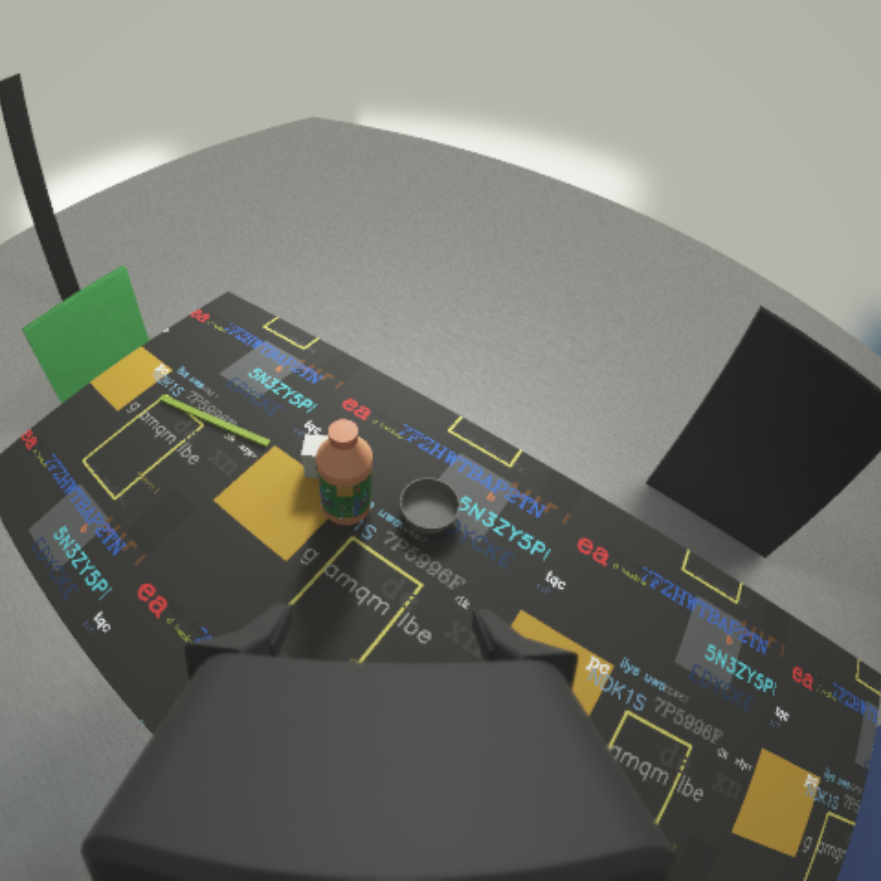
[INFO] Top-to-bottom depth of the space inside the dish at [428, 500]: 0.018 metres
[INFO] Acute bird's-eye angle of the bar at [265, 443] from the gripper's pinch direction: 23°
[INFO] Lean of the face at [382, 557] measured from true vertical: 90°
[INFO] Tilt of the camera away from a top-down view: 40°
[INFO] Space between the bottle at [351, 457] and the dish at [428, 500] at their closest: 0.035 metres
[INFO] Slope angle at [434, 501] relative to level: 1°
